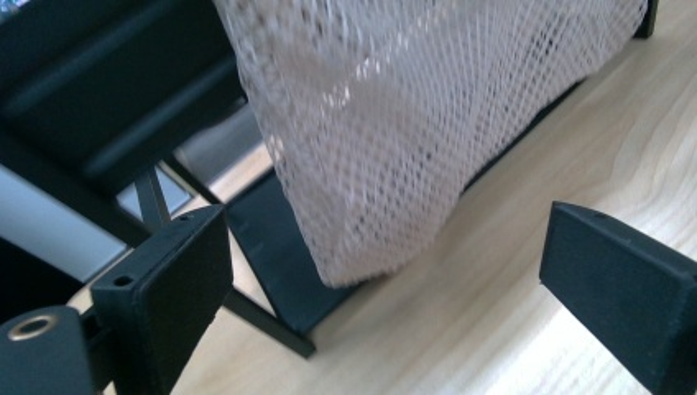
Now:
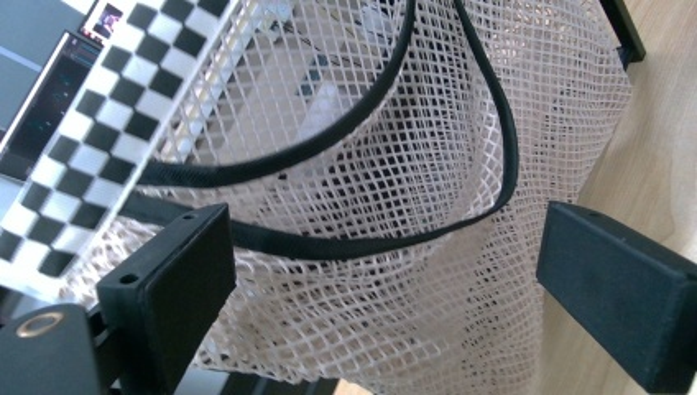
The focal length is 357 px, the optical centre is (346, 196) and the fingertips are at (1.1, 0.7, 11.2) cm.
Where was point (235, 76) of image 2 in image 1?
out of view
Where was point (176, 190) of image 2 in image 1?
out of view
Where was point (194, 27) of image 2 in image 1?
out of view
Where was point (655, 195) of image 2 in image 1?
[605, 147]
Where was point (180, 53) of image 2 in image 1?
out of view
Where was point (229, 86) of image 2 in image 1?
out of view
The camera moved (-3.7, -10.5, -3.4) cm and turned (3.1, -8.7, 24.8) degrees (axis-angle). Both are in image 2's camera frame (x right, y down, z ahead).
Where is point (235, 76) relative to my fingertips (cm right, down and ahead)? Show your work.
In image 1: out of view, so can't triangulate
Depth ≈ 12.9 cm
Right of the camera = (x − centre x) × depth / focal length = (235 − 346) × 12.9 / 357 = -4.0 cm
Down from the camera = (y − centre y) × depth / focal length = (76 − 196) × 12.9 / 357 = -4.3 cm
Offset = (right, down, depth) − fingertips = (-4.0, -4.3, 12.9) − (1.1, 0.7, 11.2) = (-5.1, -5.0, 1.7) cm
Between the fingers? no
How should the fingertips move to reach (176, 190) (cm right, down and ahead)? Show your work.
In image 1: out of view, so can't triangulate
Depth ≈ 12.3 cm
Right of the camera = (x − centre x) × depth / focal length = (176 − 346) × 12.3 / 357 = -5.9 cm
Down from the camera = (y − centre y) × depth / focal length = (190 − 196) × 12.3 / 357 = -0.2 cm
Offset = (right, down, depth) − fingertips = (-5.9, -0.2, 12.3) − (1.1, 0.7, 11.2) = (-7.0, -0.9, 1.1) cm
Between the fingers? no
